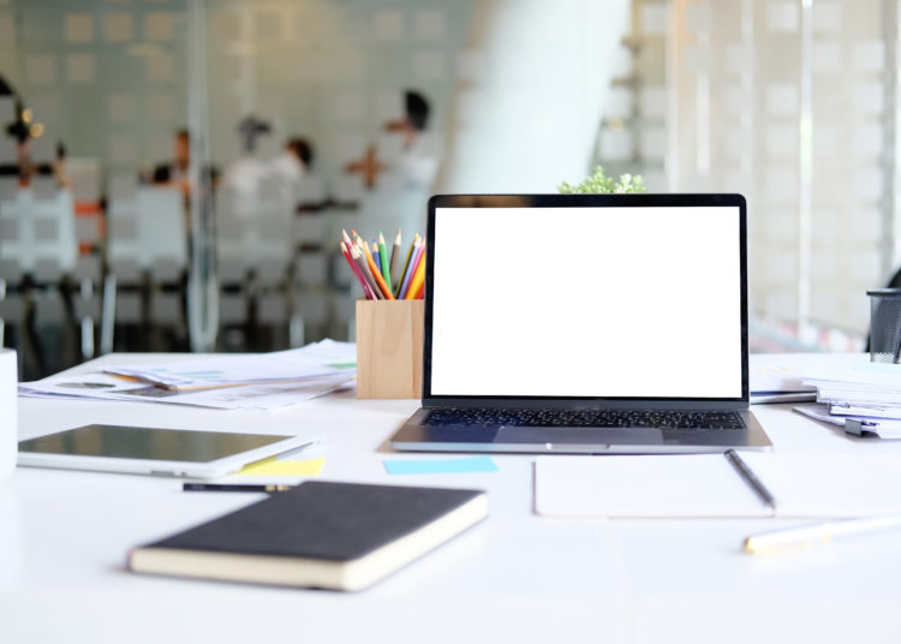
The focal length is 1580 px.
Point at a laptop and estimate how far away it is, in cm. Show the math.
Location: (585, 325)
Endpoints: (427, 332), (744, 317)
Apparent size = √((744 − 427)² + (332 − 317)²) = 317 px
Real size ≈ 30.2 cm
Distance = focal length × real size ÷ apparent size = 1580 × 30.2 ÷ 317 = 150.5 cm
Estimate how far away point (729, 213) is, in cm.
150.3
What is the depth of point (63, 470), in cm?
127.5
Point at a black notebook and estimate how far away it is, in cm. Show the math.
Location: (318, 536)
Endpoints: (129, 562), (487, 512)
Apparent size = √((487 − 129)² + (562 − 512)²) = 361 px
Real size ≈ 23.5 cm
Distance = focal length × real size ÷ apparent size = 1580 × 23.5 ÷ 361 = 102.9 cm
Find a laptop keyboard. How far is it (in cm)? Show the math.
Location: (588, 418)
Endpoints: (429, 416), (741, 421)
Apparent size = √((741 − 429)² + (421 − 416)²) = 312 px
Real size ≈ 28.3 cm
Distance = focal length × real size ÷ apparent size = 1580 × 28.3 ÷ 312 = 143.3 cm
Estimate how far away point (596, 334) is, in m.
1.493
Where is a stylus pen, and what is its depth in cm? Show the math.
Location: (233, 487)
Endpoints: (182, 487), (292, 487)
Apparent size = 292 − 182 = 110 px
Real size ≈ 8.4 cm
Distance = focal length × real size ÷ apparent size = 1580 × 8.4 ÷ 110 = 120.7 cm
